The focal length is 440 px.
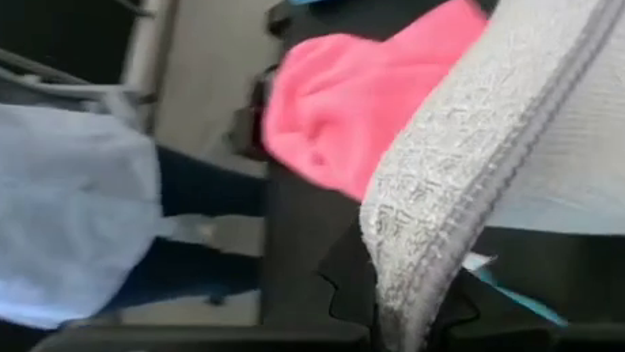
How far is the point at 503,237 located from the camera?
310mm

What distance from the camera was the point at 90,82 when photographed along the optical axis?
2276 millimetres

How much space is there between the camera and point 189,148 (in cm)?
203.7

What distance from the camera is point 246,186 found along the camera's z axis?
3.520 ft

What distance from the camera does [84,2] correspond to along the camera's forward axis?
2250 mm

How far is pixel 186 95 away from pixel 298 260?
1.912 meters

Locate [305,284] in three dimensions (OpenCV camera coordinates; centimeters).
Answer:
(-0.1, 1.7, 7.0)

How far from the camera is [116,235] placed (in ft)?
2.455

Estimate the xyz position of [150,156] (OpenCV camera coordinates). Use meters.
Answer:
(-0.294, -0.035, 0.809)

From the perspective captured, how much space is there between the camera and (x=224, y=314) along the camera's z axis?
1.597m

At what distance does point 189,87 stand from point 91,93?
80.4cm

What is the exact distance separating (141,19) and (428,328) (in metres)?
2.740

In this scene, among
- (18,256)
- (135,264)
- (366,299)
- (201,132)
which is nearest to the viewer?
(366,299)

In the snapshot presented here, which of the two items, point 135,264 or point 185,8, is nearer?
point 135,264

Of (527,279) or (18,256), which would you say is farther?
(18,256)

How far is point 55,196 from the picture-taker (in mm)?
672

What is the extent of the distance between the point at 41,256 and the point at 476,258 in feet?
2.044

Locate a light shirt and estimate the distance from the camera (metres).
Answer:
(18, 199), 0.631 metres
